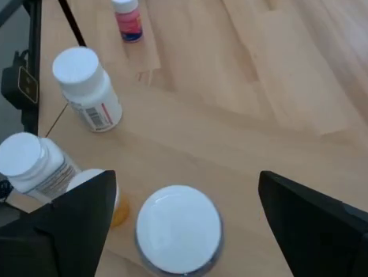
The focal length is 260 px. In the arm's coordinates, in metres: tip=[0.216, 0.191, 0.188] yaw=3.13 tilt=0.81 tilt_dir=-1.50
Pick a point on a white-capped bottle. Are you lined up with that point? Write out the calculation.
White-capped bottle: at (177, 228)
Where the gripper would land, going straight down: (190, 194)
Offset right in the image ≈ -0.007 m
Offset up in the image ≈ -0.017 m
Image right, in the arm's axes = (cos(yaw), sin(yaw)) = (cos(3.13), sin(3.13)) = (-1.000, 0.012)
Image up, in the arm's axes = (-sin(yaw), cos(yaw)) = (-0.012, -1.000)
Move = offset right · image right + offset up · image up = -0.007 · (-1.000, 0.012) + (-0.017) · (-0.012, -1.000) = (0.007, 0.017) m
Target = tip + move = (0.216, 0.191) + (0.007, 0.017) = (0.223, 0.208) m
Length of the move = √(0.007² + 0.017²) = 0.018 m
Lined up (within 0.02 m)? 0.018 < 0.02, so yes
